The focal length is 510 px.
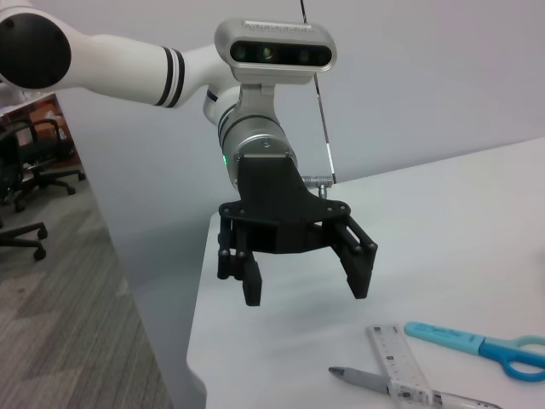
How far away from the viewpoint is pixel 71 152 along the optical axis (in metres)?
5.293

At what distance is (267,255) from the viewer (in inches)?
26.06

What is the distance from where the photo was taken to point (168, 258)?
909mm

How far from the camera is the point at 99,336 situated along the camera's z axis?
6.722 feet

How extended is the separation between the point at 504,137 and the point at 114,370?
150.5 centimetres

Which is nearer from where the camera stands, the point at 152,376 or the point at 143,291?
the point at 143,291

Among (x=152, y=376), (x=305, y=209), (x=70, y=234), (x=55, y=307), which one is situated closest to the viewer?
(x=305, y=209)

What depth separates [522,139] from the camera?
85.0 cm

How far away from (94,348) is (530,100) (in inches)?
68.34

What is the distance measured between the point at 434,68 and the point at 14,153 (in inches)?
156.87

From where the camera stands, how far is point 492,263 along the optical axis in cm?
53.4

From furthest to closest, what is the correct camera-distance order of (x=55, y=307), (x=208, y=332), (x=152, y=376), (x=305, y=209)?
1. (x=55, y=307)
2. (x=152, y=376)
3. (x=208, y=332)
4. (x=305, y=209)

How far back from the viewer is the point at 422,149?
2.807 ft

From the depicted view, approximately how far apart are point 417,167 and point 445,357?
0.470m

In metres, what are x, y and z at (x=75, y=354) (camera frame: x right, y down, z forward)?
(-0.762, 0.559, 1.956)

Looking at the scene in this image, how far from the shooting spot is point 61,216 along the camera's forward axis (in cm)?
376.5

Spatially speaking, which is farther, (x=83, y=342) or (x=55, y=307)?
(x=55, y=307)

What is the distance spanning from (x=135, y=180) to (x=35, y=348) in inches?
60.66

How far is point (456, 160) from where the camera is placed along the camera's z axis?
83.6 centimetres

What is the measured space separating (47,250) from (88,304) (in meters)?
0.962

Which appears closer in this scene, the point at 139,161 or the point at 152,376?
the point at 139,161

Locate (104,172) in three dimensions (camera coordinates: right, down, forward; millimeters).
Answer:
(-286, -55, 851)

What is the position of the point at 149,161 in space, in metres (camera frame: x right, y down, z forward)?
(-0.211, -0.073, 0.846)
